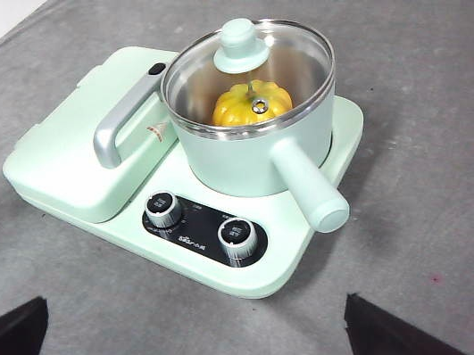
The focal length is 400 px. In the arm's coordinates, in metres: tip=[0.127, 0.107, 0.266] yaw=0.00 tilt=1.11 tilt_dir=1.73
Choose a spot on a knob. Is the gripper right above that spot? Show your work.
Knob: at (237, 232)
Going straight down, the gripper lands: below the picture
Gap right in the picture: about -0.014 m
Gap up in the picture: about 0.161 m
Picture right, in the arm's axes = (cos(yaw), sin(yaw)) = (cos(0.00), sin(0.00)) = (1.000, 0.000)
Picture up, in the arm's axes = (-sin(yaw), cos(yaw)) = (0.000, 1.000)
Move = gap right * picture right + gap up * picture up = -0.014 * (1.000, 0.000) + 0.161 * (0.000, 1.000) = (-0.014, 0.161) m
New position = tip + move = (0.127, 0.107) + (-0.014, 0.161) = (0.113, 0.268) m
Distance to move = sqrt((-0.014)^2 + 0.161^2) = 0.162 m
Lined up (within 0.02 m)? 0.162 >= 0.02, so no
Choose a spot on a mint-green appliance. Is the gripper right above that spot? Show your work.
Mint-green appliance: at (103, 165)
Going straight down, the gripper lands: below the picture
Gap right in the picture: about -0.141 m
Gap up in the picture: about 0.251 m
Picture right, in the arm's axes = (cos(yaw), sin(yaw)) = (cos(0.00), sin(0.00)) = (1.000, 0.000)
Picture up, in the arm's axes = (-sin(yaw), cos(yaw)) = (0.000, 1.000)
Move = gap right * picture right + gap up * picture up = -0.141 * (1.000, 0.000) + 0.251 * (0.000, 1.000) = (-0.141, 0.251) m
New position = tip + move = (0.127, 0.107) + (-0.141, 0.251) = (-0.014, 0.358) m
Distance to move = sqrt((-0.141)^2 + 0.251^2) = 0.288 m
Lined up (within 0.02 m)? 0.288 >= 0.02, so no
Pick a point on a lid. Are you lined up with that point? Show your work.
Lid: at (286, 53)
Going straight down, the gripper lands: below the picture
Gap right in the picture: about 0.059 m
Gap up in the picture: about 0.310 m
Picture right, in the arm's axes = (cos(yaw), sin(yaw)) = (cos(0.00), sin(0.00)) = (1.000, 0.000)
Picture up, in the arm's axes = (-sin(yaw), cos(yaw)) = (0.000, 1.000)
Move = gap right * picture right + gap up * picture up = 0.059 * (1.000, 0.000) + 0.310 * (0.000, 1.000) = (0.059, 0.310) m
New position = tip + move = (0.127, 0.107) + (0.059, 0.310) = (0.186, 0.417) m
Distance to move = sqrt(0.059^2 + 0.310^2) = 0.316 m
Lined up (within 0.02 m)? 0.316 >= 0.02, so no
